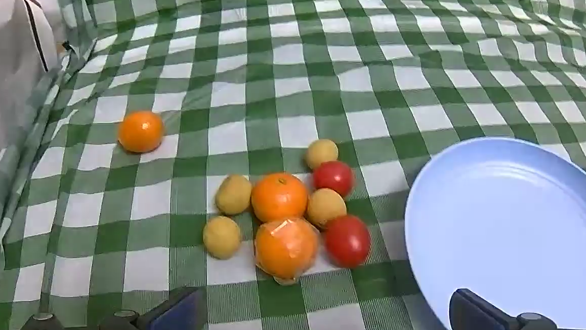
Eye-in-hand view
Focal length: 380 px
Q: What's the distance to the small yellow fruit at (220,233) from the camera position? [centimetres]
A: about 23.1 cm
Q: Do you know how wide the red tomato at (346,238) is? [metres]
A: about 0.028 m
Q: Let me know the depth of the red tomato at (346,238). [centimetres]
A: about 22.9 cm
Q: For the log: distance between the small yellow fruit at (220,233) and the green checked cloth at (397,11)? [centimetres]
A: about 37.0 cm
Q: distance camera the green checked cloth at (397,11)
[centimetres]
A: about 43.8 cm
